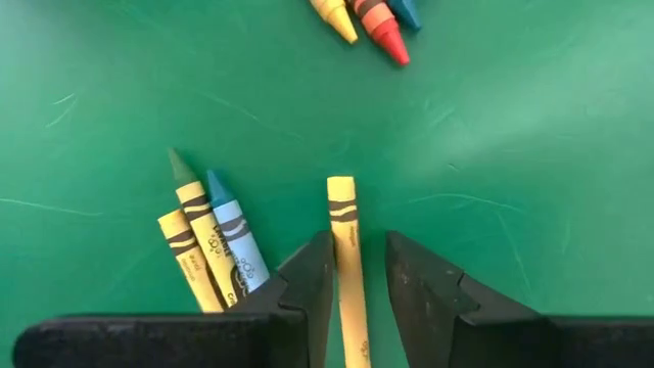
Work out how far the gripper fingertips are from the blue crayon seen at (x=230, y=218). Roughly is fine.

Approximately 4 cm.

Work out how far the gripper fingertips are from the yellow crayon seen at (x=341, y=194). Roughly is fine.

Approximately 2 cm.

